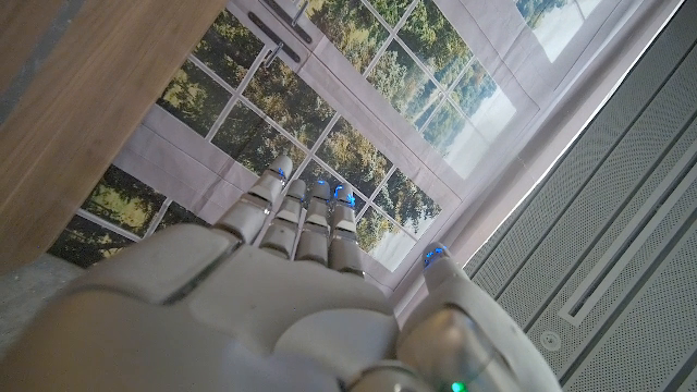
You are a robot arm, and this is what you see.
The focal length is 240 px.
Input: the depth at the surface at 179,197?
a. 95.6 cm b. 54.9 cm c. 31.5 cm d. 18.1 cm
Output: b. 54.9 cm
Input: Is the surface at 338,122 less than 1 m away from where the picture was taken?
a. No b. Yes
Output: b. Yes
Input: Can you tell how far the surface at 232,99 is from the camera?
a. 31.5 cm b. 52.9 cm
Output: b. 52.9 cm
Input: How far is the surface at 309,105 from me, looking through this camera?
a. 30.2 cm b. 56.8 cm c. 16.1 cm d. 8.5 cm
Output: b. 56.8 cm
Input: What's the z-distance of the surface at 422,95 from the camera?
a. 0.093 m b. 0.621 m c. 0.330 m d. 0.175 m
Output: b. 0.621 m
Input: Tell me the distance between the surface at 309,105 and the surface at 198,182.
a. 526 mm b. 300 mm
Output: b. 300 mm
